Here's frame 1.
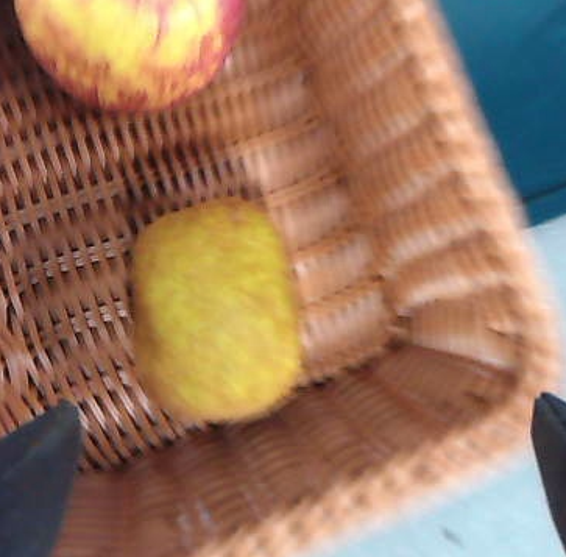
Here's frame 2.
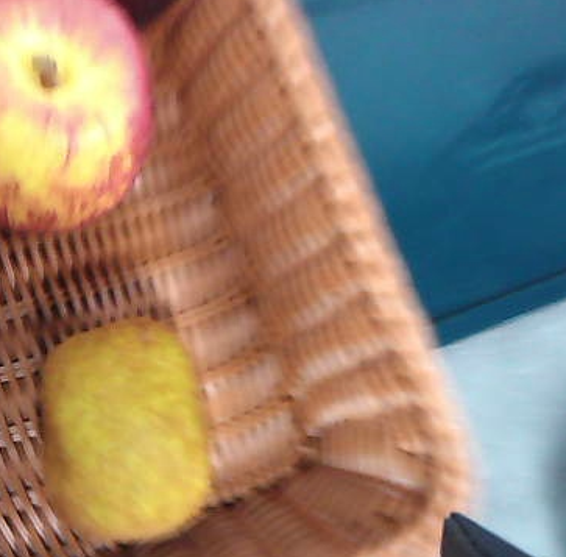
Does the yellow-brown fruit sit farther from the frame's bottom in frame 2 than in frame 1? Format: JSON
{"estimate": "no"}

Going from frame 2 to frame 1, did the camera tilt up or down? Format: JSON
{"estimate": "down"}

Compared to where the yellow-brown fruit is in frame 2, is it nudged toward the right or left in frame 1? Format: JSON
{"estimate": "right"}

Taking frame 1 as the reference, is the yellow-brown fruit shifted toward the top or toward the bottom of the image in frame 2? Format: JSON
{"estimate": "toward the bottom"}

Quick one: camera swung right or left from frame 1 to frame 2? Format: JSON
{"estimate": "right"}

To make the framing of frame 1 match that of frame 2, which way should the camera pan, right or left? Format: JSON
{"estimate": "right"}

